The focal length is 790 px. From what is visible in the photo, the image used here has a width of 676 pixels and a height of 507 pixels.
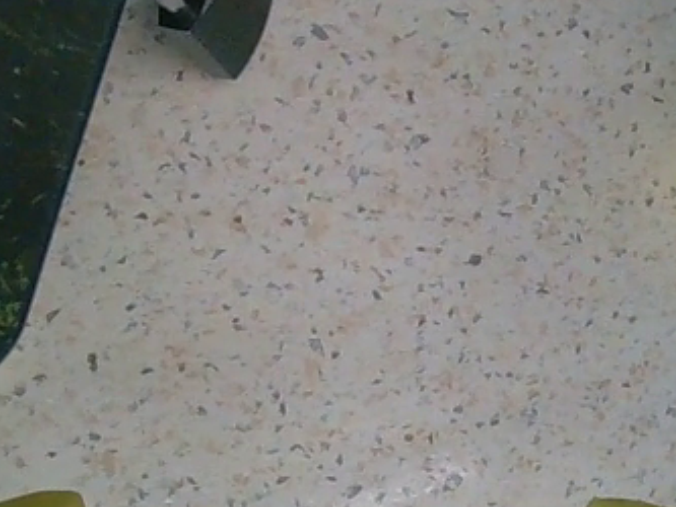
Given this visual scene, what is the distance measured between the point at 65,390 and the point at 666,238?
0.590 ft

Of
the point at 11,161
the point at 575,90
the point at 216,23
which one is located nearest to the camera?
the point at 11,161

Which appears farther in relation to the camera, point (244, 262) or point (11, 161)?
point (244, 262)

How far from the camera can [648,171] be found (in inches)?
9.46

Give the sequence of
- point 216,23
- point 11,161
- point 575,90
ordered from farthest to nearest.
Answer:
1. point 575,90
2. point 216,23
3. point 11,161

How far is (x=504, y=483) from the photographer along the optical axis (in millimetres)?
229

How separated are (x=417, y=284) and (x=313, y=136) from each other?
0.049 metres

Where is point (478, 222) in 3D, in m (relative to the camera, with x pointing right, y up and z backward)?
(0.039, 0.009, -0.220)

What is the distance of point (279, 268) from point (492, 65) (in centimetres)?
8.2

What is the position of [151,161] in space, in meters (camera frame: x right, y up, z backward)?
(-0.044, 0.022, -0.185)

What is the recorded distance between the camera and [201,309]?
0.631ft

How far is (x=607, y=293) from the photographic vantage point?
0.238 m

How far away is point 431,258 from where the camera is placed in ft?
0.705

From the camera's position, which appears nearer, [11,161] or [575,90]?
[11,161]

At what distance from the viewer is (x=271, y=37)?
0.193m

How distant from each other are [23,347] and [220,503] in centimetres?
6.2

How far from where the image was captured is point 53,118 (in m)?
0.107

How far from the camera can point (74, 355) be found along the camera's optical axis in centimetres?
18.2

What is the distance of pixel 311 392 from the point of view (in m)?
0.205

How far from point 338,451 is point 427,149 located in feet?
0.274

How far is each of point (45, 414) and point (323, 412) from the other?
2.71 inches

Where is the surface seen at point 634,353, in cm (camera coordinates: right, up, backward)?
(9.1, -3.1, -24.4)

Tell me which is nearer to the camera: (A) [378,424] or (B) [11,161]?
(B) [11,161]
